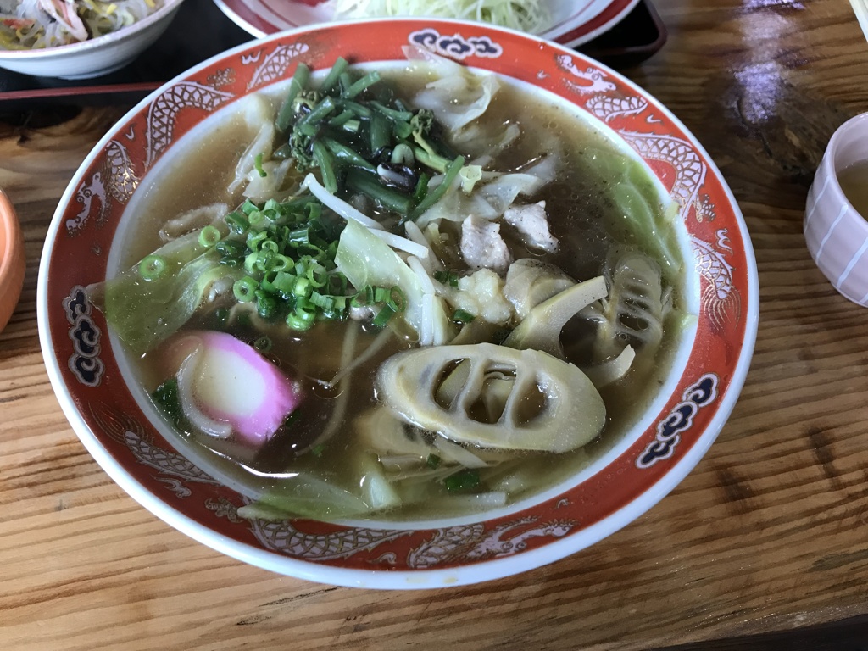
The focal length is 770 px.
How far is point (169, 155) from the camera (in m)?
0.30
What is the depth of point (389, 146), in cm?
31.5
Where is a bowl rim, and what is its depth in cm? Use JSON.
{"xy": [402, 575], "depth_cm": 20.7}
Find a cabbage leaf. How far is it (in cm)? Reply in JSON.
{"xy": [159, 294], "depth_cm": 27.1}
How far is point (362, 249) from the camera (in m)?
0.27
